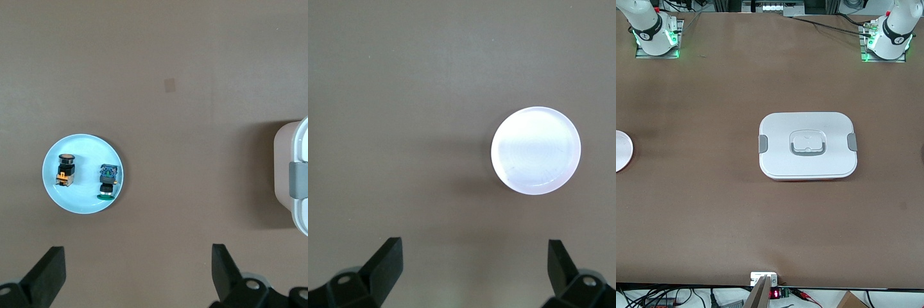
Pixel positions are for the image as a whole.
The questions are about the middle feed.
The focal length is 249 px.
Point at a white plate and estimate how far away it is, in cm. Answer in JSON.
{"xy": [536, 151], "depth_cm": 51.9}
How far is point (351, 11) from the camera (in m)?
0.456
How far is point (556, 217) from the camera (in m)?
0.557
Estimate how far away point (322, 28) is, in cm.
46.0
